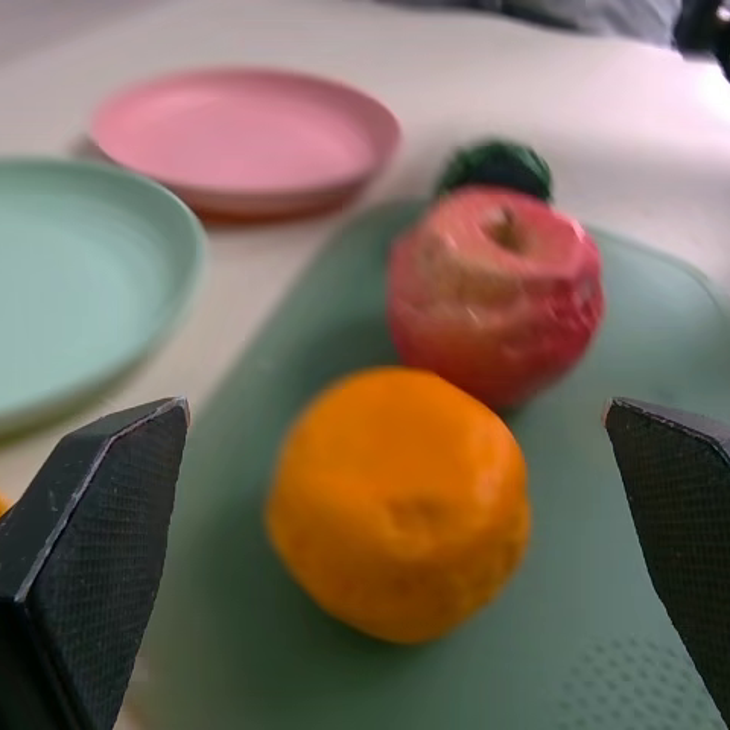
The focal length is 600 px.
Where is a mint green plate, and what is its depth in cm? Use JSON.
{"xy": [583, 669], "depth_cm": 16.4}
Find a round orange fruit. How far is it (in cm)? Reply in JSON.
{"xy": [397, 516], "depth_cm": 13.6}
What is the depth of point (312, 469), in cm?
14.7
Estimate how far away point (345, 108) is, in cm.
43.1
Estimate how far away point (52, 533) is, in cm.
6.0
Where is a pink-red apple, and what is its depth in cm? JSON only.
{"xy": [496, 303], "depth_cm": 18.9}
